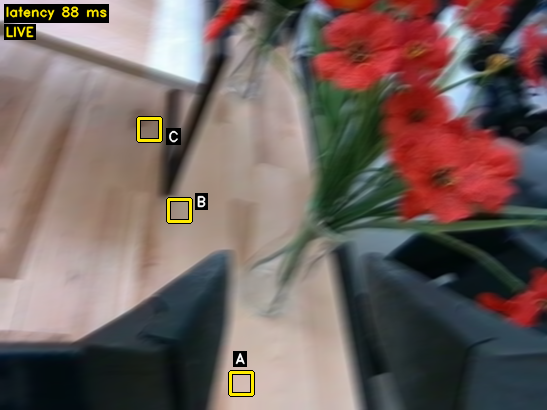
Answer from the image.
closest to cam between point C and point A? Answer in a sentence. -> Of point A and point C, the one nearer the lens is point A.
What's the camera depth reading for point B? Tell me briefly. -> The depth at point B is 40.0 cm.
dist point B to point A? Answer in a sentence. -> Taking depth into account, point B and point A are 18.5 cm apart.
